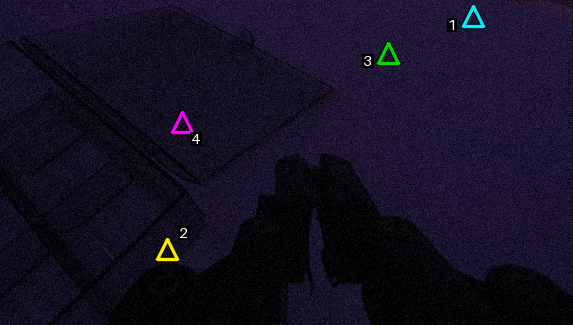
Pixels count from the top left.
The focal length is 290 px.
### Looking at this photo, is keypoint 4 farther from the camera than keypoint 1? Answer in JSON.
{"result": false}

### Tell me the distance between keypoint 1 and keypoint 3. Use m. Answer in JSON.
{"result_m": 0.091}

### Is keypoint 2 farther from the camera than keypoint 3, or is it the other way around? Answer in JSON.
{"result": "keypoint 3"}

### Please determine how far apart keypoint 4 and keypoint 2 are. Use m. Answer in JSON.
{"result_m": 0.090}

